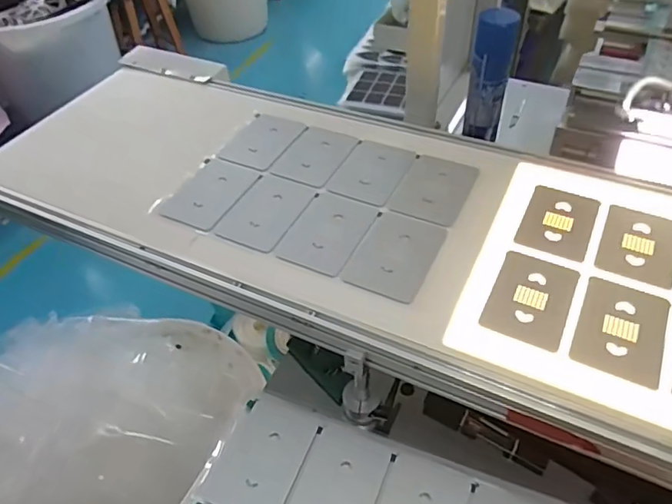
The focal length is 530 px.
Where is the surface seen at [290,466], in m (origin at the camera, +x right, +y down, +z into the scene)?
(-0.047, 0.221, 0.546)

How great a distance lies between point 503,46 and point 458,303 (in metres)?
0.522

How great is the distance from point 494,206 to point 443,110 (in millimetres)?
532

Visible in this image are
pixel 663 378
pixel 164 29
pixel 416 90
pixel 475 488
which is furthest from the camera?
pixel 164 29

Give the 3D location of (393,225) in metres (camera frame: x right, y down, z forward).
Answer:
(0.065, -0.030, 0.603)

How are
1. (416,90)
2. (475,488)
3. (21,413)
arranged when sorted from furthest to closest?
(416,90) > (21,413) > (475,488)

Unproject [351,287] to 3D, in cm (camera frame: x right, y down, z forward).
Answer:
(1.6, 3.7, 54.5)

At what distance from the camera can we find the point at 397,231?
596mm

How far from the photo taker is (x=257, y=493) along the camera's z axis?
0.531 metres

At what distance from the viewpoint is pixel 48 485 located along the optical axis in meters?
0.584

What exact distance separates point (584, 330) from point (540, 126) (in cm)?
63.2

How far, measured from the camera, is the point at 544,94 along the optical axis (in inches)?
42.24

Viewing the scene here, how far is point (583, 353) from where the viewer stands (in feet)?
1.575

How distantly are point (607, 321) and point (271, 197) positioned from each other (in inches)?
15.32

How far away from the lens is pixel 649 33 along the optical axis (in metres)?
0.907

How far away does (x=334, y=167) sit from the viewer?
68.2 centimetres

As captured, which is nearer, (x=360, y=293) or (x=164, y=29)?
(x=360, y=293)

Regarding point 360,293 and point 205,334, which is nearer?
point 360,293

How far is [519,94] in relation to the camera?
1064 mm

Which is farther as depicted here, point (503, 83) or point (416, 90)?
point (503, 83)

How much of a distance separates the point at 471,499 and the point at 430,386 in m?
0.121

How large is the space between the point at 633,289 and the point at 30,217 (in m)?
0.698

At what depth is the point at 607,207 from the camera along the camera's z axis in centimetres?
60.8
